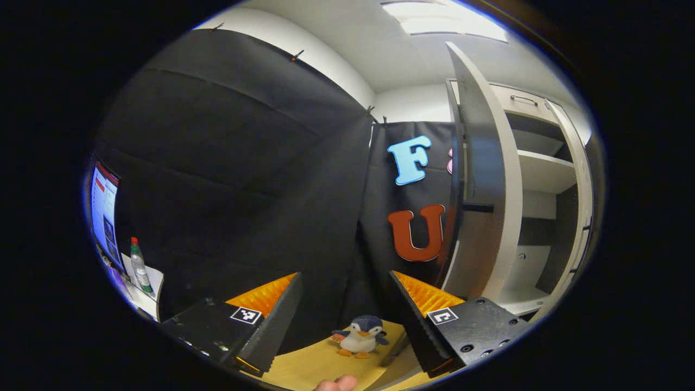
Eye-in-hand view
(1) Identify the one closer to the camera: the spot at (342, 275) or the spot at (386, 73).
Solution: the spot at (342, 275)
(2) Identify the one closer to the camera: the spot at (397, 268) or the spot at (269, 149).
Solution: the spot at (269, 149)
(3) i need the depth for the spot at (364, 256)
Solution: roughly 1.124 metres
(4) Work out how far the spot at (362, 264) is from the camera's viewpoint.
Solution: roughly 1.121 metres
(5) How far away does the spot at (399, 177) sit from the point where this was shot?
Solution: roughly 1.047 metres
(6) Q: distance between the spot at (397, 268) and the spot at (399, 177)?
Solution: roughly 0.641 metres
